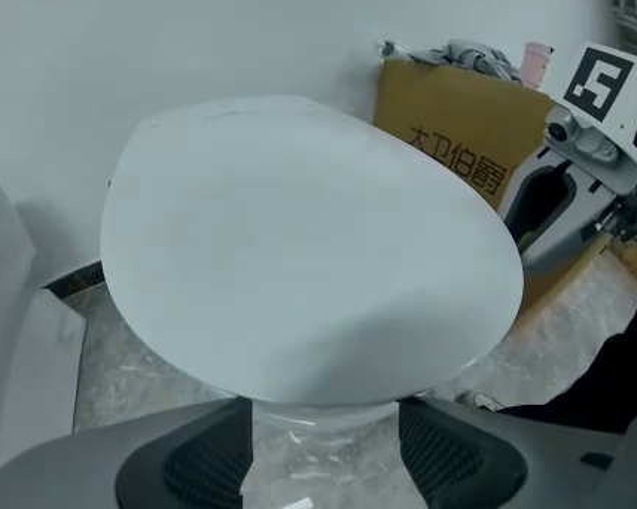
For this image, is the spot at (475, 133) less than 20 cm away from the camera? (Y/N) N
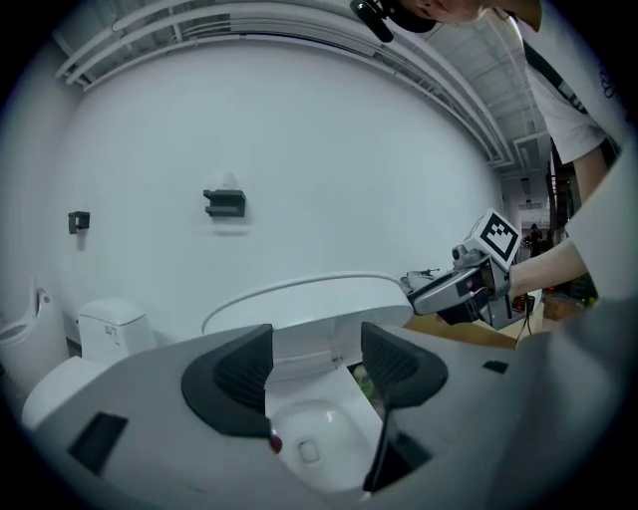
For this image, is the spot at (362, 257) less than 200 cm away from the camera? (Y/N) Y
